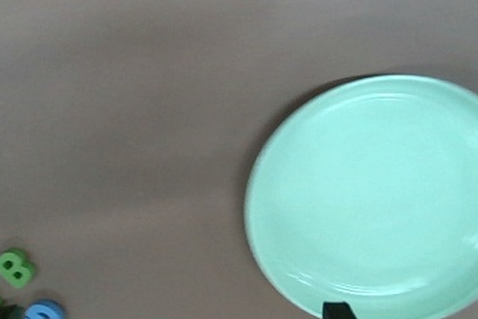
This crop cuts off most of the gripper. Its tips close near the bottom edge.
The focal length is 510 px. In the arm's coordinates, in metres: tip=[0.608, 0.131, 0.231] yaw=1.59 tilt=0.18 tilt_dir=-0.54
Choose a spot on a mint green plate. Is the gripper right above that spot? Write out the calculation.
Mint green plate: pixel (391, 190)
Spot straight below the gripper: (218, 126)
Error right in the picture ≈ 0.130 m
Error up in the picture ≈ -0.048 m
Picture right, in the arm's axes = (cos(yaw), sin(yaw)) = (cos(1.59), sin(1.59)) = (-0.019, 1.000)
Picture up, in the arm's axes = (-sin(yaw), cos(yaw)) = (-1.000, -0.019)
Move = error right * picture right + error up * picture up = 0.130 * (-0.019, 1.000) + (-0.048) * (-1.000, -0.019) = (0.046, 0.131) m
Target = tip + move = (0.608, 0.131) + (0.046, 0.131) = (0.654, 0.262) m
Length of the move = sqrt(0.046^2 + 0.131^2) = 0.139 m
Lined up (within 0.02 m)? 0.139 >= 0.02, so no
